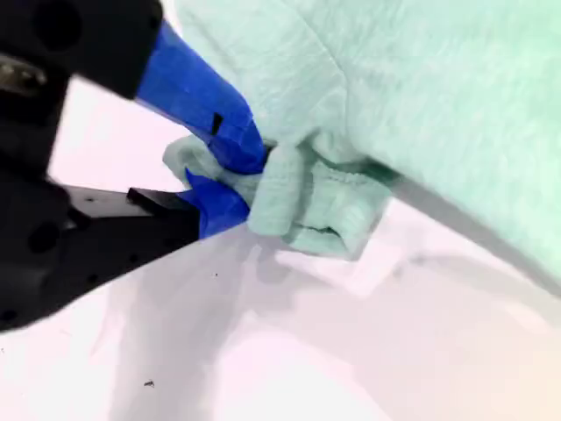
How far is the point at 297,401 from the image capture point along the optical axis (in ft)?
0.386

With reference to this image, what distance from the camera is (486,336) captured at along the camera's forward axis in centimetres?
9.3

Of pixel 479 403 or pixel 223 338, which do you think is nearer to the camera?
pixel 479 403

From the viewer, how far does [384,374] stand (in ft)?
0.343

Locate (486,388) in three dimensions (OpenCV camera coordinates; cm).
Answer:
(4.4, 4.8, 9.1)

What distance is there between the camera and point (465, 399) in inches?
3.66

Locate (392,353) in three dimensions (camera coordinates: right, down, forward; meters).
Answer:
(0.025, 0.045, 0.104)

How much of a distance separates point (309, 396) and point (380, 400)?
2.3cm

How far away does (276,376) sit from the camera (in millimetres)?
124

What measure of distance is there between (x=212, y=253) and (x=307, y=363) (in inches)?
2.48

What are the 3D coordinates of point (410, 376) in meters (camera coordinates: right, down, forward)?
(0.029, 0.050, 0.101)

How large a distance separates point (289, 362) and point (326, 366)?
0.014 meters

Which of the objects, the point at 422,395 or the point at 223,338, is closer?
the point at 422,395

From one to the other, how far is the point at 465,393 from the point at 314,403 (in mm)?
44

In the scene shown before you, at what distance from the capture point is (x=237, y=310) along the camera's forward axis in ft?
0.464

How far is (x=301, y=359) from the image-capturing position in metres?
0.120

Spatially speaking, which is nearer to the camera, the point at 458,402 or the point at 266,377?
the point at 458,402

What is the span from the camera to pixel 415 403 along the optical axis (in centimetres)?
9.9

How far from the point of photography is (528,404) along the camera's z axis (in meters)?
0.086
